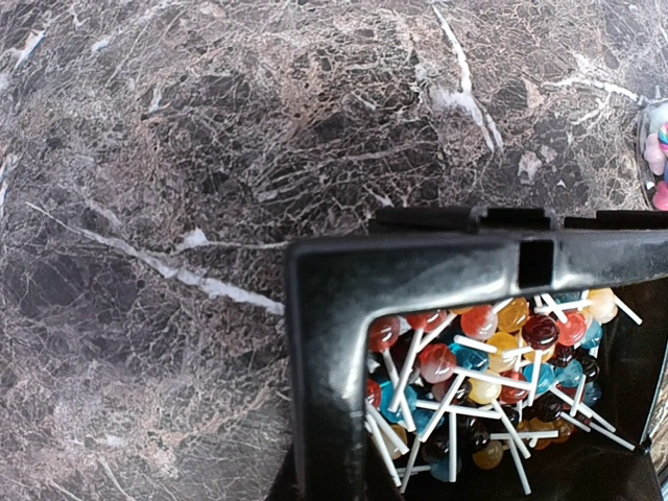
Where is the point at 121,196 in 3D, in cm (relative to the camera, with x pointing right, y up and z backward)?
(-7.6, 2.1, -11.8)

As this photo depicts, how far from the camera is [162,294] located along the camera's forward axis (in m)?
0.123

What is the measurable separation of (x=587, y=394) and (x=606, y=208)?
9.8cm

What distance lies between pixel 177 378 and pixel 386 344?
0.081m

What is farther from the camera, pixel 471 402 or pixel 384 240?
pixel 471 402

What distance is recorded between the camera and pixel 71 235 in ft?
0.380

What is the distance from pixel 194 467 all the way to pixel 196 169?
12.5 cm

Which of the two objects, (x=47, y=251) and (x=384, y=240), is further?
(x=47, y=251)

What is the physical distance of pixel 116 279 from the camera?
4.73 inches

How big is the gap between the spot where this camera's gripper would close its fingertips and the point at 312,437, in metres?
0.052

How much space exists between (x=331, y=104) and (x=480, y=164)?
66mm

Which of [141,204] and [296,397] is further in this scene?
[141,204]

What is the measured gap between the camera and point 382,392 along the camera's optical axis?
0.385ft

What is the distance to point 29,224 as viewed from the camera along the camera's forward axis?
0.112 meters

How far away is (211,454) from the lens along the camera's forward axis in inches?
5.16

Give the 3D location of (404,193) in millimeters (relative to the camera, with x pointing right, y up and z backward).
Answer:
(30, 22, -133)

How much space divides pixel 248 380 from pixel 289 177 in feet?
0.256

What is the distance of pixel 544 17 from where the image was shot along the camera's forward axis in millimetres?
137

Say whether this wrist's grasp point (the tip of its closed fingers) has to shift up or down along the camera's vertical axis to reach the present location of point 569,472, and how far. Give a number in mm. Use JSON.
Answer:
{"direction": "down", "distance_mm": 45}

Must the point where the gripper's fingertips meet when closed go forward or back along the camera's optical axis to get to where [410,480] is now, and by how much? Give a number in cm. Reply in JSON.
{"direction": "forward", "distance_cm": 3.6}

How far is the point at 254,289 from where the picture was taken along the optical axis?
128 millimetres

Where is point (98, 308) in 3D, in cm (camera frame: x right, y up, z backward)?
(-8.8, -2.2, -12.0)

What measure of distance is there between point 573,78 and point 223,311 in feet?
0.668

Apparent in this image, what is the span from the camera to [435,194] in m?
0.135

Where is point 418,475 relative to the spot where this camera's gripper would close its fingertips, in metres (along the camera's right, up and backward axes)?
(0.038, -0.042, -0.038)
